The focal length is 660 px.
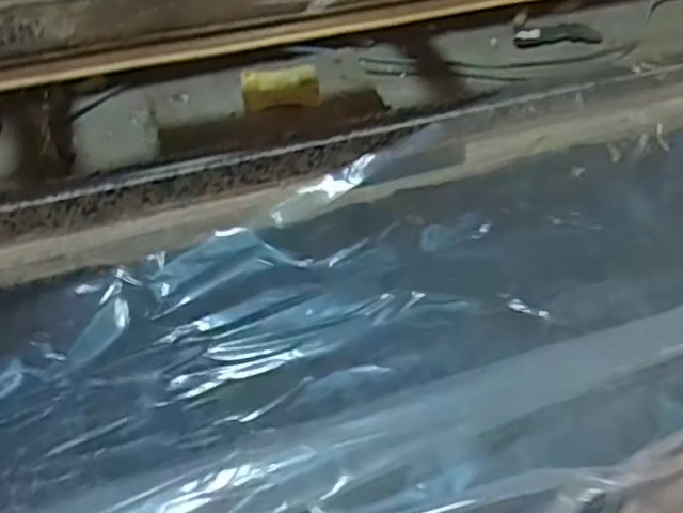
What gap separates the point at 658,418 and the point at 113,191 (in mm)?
310

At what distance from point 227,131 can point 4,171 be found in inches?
5.91

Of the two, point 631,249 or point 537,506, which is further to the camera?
point 631,249

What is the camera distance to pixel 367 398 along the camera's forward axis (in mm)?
324

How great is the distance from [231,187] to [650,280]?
0.25m

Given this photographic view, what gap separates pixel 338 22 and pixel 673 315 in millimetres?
240

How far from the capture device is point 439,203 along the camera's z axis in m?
0.40

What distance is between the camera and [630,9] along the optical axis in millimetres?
536

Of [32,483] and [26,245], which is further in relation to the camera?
[26,245]

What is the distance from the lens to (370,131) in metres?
0.41

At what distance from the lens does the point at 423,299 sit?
0.35 metres

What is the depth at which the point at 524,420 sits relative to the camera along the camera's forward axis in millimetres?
317

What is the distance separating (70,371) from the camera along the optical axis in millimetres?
321

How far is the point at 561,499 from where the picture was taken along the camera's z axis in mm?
259

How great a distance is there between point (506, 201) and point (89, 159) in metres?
0.27

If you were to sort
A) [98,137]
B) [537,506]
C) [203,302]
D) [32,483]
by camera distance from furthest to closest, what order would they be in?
[98,137] → [203,302] → [32,483] → [537,506]

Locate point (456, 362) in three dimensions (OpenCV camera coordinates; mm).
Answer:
(58, 54, 333)

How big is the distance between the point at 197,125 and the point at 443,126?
0.15m

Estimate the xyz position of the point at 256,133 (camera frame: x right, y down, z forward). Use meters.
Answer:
(-0.053, -0.077, 0.410)

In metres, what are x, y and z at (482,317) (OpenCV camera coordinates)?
(0.075, 0.032, 0.349)

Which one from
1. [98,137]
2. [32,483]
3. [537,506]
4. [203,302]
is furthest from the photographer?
[98,137]

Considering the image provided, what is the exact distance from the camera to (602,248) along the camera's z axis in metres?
0.38
